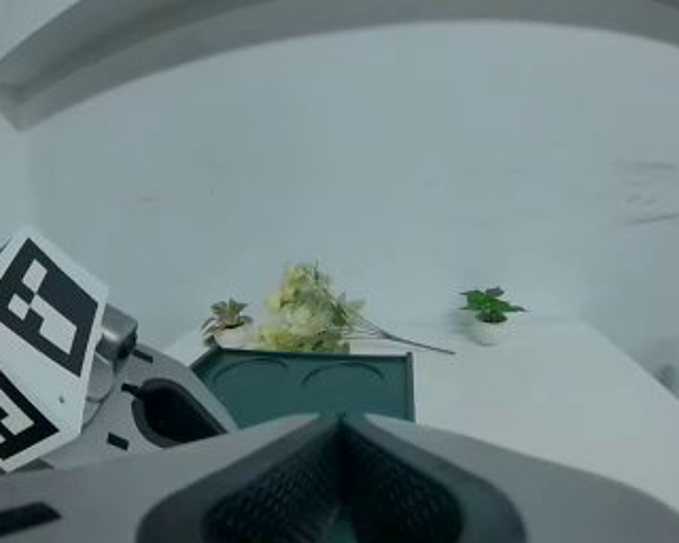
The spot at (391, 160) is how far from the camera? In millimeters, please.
548 mm
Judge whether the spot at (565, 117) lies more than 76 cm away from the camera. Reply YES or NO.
NO
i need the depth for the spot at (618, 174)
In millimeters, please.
466 mm
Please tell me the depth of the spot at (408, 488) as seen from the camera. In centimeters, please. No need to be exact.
7 cm
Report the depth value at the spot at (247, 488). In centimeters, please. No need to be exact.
7 cm
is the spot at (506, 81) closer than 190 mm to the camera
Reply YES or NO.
NO
